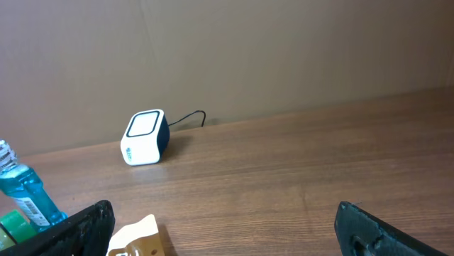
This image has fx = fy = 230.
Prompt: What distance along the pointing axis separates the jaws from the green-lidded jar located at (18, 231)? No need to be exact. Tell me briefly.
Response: Still 161 mm.

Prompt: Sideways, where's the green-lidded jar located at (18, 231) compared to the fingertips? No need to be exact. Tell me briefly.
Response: Approximately 296 mm to the left.

